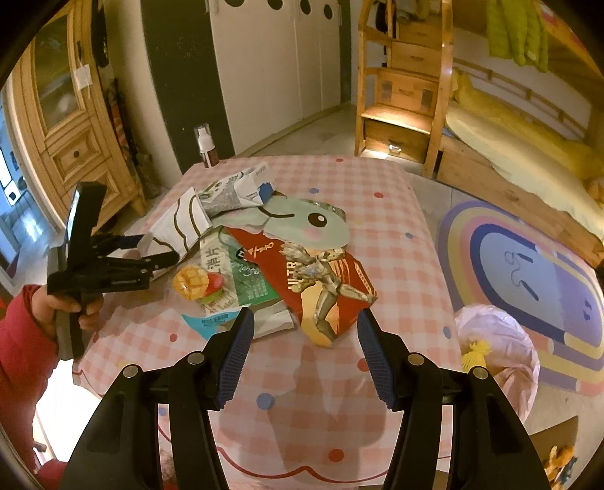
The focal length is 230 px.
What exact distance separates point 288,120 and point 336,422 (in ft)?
6.074

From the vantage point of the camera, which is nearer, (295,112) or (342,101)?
(295,112)

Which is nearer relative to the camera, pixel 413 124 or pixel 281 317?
pixel 281 317

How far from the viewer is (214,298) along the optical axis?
19.9 centimetres

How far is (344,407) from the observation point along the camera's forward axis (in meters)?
0.157

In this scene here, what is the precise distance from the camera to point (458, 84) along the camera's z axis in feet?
3.731

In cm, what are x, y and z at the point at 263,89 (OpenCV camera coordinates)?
(-27.1, -107.9, 120.0)

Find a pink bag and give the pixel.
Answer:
(502,339)

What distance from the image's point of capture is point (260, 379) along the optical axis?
0.579 ft

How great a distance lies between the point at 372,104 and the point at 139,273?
1598 mm

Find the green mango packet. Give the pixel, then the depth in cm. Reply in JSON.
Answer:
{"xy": [234, 279], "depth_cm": 21.4}

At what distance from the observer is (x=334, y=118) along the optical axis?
1900mm

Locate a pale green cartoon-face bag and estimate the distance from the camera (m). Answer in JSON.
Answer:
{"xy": [302, 222], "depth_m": 0.253}

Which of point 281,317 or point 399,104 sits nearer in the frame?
point 281,317

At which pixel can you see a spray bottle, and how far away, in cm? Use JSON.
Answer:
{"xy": [206, 147], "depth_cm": 40.2}

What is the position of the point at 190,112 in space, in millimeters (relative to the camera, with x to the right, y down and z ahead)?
(-570, -712, 885)

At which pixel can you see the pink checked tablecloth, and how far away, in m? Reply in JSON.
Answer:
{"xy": [310, 392], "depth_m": 0.168}

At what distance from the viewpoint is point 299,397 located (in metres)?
0.165

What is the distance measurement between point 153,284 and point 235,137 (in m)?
1.250

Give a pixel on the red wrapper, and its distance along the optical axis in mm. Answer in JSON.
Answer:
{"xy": [274, 261], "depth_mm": 219}

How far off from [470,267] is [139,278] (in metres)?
0.979

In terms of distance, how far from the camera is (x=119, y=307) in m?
0.226

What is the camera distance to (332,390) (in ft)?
0.550
